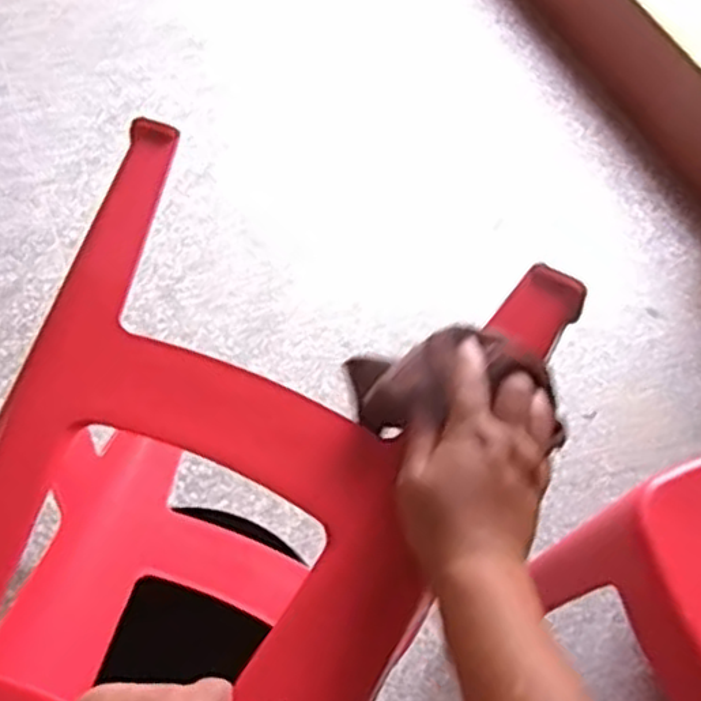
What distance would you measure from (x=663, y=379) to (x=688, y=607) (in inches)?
30.54

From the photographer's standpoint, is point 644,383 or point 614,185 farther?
point 614,185

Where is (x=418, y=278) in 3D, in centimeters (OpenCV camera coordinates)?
(12.1, -12.8, 157.7)

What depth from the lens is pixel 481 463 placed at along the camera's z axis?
51.0cm

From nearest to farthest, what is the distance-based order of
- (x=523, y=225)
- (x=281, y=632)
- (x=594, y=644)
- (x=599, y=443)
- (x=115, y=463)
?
(x=281, y=632)
(x=115, y=463)
(x=594, y=644)
(x=599, y=443)
(x=523, y=225)

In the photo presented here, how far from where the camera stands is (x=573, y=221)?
5.542 feet

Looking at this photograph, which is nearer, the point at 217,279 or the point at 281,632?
the point at 281,632

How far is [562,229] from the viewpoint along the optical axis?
167.7 cm

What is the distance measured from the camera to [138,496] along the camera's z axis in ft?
2.803

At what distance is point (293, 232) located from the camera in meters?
1.602

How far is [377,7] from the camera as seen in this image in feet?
6.520

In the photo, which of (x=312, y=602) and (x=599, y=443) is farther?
(x=599, y=443)

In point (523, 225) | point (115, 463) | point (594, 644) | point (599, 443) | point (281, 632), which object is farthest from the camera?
point (523, 225)

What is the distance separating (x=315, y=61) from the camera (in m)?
1.853

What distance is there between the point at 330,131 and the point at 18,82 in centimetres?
63.9

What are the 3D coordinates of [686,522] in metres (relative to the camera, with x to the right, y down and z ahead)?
(0.306, 0.157, 0.798)

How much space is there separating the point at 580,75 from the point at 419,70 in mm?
391

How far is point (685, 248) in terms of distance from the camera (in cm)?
167.6

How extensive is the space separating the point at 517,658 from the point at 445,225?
1.308 metres

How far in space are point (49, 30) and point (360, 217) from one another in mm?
804

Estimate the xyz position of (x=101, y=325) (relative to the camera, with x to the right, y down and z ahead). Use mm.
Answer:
(-170, -17, 584)

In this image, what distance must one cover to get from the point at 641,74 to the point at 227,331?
1.133 metres

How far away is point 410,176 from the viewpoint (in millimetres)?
1730
